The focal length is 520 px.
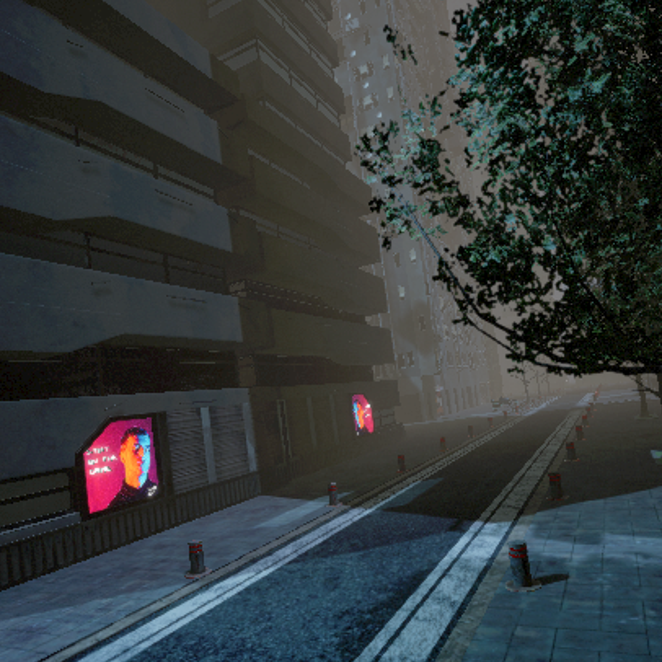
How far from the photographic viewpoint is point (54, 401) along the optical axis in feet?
37.1

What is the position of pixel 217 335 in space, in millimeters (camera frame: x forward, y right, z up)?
(16284, -3443, -203)

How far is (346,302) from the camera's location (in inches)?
1054

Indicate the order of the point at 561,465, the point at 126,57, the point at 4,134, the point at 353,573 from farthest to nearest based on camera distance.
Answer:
the point at 126,57 → the point at 561,465 → the point at 4,134 → the point at 353,573

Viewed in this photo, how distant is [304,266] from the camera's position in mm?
22835

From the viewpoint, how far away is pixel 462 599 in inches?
253

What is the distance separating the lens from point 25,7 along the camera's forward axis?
12737 millimetres

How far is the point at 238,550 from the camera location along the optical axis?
33.2 ft

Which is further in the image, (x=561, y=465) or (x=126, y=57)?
(x=126, y=57)

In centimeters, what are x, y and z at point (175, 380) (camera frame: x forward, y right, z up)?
(1624, -475, -161)

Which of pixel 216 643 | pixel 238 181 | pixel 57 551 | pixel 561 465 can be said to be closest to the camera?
pixel 216 643

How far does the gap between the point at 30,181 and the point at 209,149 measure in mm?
6892

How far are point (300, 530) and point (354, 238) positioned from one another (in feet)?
63.7

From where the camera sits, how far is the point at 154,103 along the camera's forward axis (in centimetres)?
1584

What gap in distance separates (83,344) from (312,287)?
43.3ft

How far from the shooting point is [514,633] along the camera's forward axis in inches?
204

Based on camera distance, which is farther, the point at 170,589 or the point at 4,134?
the point at 4,134

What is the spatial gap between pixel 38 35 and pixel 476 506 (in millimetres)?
14682

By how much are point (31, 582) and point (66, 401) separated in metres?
3.63

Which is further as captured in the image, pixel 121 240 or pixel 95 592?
pixel 121 240

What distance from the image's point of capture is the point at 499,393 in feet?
249

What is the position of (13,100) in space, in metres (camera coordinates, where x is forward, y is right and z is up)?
(12.86, -7.28, 5.25)

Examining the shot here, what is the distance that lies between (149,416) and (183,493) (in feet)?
7.58
